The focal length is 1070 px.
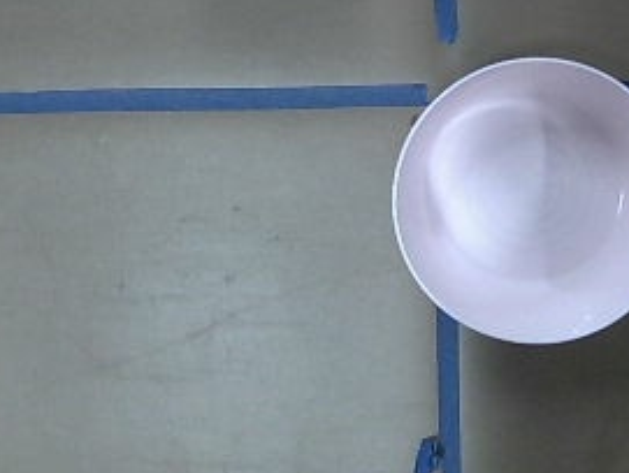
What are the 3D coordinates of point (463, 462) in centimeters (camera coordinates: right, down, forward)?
(6.9, 10.5, 50.6)

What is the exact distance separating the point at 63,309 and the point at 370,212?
0.149 metres

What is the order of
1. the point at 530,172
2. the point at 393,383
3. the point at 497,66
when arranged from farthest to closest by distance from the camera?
1. the point at 393,383
2. the point at 530,172
3. the point at 497,66

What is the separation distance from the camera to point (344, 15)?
0.472 metres

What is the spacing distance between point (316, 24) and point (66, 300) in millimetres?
172

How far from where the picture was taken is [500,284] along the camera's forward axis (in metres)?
0.476

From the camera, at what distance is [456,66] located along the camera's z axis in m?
0.470

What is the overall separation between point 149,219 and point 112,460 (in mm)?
116

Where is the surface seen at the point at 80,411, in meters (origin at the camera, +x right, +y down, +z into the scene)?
(-0.108, 0.080, 0.525)

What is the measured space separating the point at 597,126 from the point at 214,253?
0.182 meters

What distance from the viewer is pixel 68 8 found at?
488mm

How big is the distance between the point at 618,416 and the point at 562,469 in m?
0.036

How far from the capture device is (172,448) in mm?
523

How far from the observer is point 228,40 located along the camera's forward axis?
0.481 m

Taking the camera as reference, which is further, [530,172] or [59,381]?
[59,381]

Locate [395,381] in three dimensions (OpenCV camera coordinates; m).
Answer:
(0.038, 0.067, 0.503)

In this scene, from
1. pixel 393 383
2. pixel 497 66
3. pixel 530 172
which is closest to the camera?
pixel 497 66

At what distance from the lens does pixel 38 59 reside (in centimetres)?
49.4

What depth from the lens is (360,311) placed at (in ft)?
1.635

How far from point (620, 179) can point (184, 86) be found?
0.199m

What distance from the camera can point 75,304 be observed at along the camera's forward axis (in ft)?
1.689

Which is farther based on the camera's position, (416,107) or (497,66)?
(416,107)
